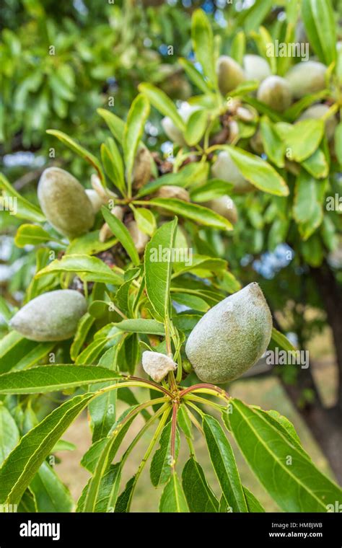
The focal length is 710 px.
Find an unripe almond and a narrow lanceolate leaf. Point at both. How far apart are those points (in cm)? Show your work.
Unripe almond: at (231, 336), depth ≈ 25.7 cm
Narrow lanceolate leaf: at (160, 267), depth ≈ 28.5 cm
Gap in the image plane ≈ 3.6 cm
Depth gap = 28.5 - 25.7 = 2.8 cm
Straight-line distance = √(gap in the image plane² + depth gap²) = √(3.6² + 2.8²) = 4.6 cm
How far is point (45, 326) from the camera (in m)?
0.32
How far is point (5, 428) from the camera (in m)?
0.33
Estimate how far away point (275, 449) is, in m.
0.24
